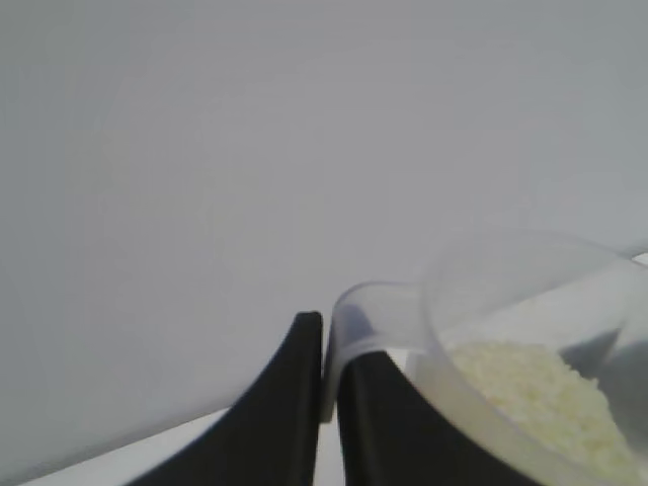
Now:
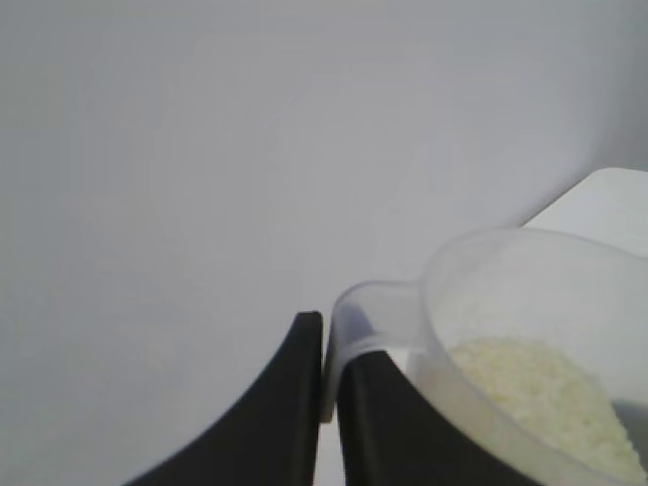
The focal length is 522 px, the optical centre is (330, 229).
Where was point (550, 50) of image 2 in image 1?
out of view
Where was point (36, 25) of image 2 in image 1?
out of view
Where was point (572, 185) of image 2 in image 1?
out of view
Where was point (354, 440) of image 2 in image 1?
on the gripper
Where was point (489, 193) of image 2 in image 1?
[635, 215]
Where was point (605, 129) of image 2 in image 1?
out of view
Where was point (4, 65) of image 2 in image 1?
out of view
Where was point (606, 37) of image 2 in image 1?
out of view
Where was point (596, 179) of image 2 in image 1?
out of view
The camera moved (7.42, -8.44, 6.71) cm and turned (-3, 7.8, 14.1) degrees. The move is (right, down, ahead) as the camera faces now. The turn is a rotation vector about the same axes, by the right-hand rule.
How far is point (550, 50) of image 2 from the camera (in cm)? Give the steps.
Match in image 1: out of view, so can't triangulate
Depth ≈ 56.0 cm
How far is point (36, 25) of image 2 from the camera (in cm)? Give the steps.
Match in image 1: out of view, so can't triangulate
Depth ≈ 28.7 cm
